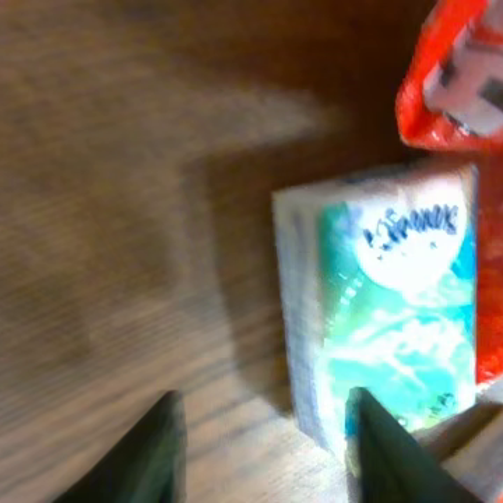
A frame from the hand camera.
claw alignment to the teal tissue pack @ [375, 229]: right by 2.4 cm, up by 3.2 cm
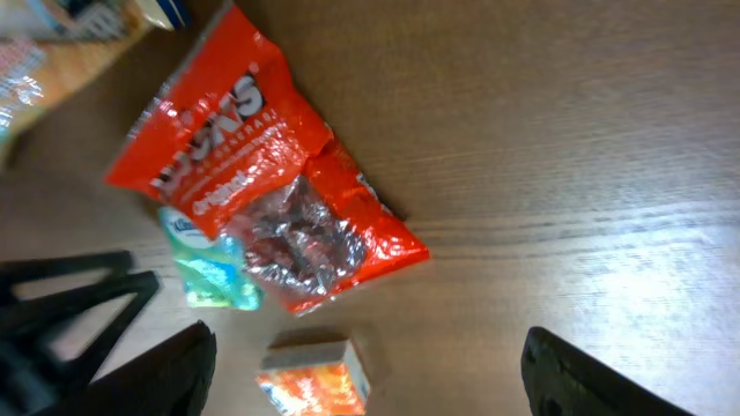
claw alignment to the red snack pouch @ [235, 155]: left by 6.3 cm, up by 2.0 cm
